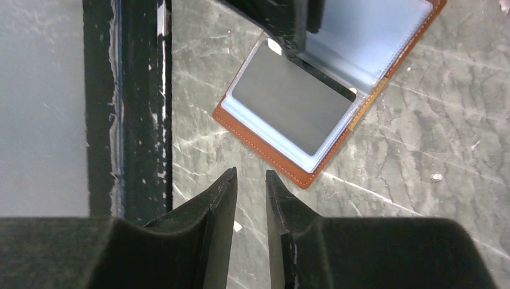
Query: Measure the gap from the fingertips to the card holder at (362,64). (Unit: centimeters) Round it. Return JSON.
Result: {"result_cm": 11}
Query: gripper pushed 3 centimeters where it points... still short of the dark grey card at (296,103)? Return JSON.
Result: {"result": true}
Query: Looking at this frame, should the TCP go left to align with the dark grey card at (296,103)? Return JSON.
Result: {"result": false}
